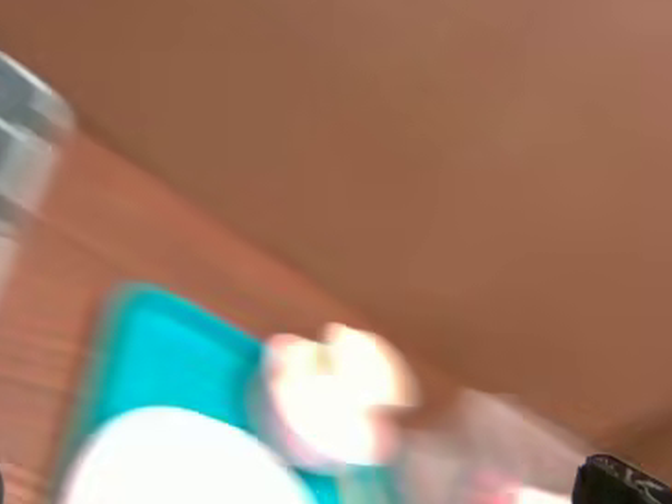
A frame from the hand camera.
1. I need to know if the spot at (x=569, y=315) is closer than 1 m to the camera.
yes
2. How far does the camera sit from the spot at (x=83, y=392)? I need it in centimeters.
38.8 cm
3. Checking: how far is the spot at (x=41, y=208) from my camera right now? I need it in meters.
0.470 m
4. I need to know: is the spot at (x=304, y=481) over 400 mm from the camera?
yes
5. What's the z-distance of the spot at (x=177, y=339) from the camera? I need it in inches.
19.2 in
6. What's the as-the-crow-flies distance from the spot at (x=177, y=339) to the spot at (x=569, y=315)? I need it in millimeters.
570 mm
